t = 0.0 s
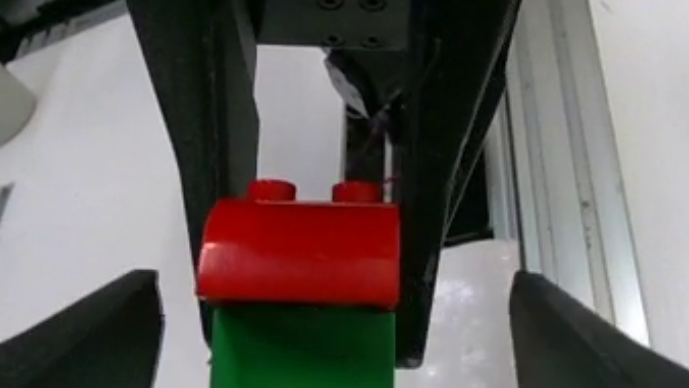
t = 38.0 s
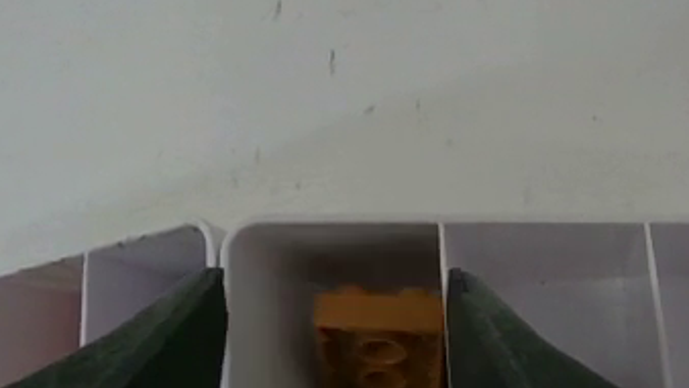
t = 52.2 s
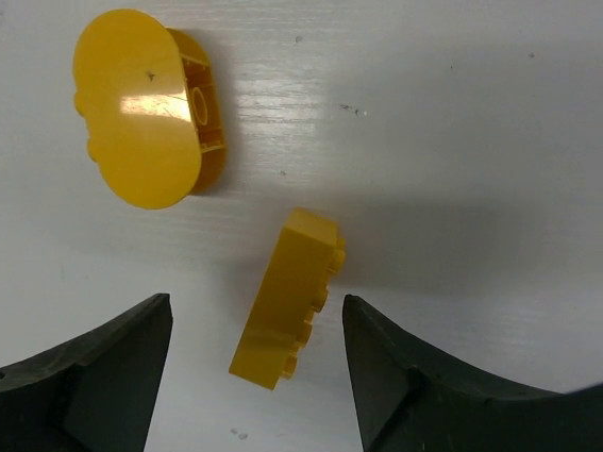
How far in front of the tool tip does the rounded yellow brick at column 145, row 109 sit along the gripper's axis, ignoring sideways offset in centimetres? 4.1
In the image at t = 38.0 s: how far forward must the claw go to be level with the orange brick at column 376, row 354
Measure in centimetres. 1.3
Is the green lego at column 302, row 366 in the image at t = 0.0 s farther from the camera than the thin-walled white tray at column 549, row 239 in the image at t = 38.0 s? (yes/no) No.
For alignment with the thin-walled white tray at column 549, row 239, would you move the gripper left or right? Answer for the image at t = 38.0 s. right
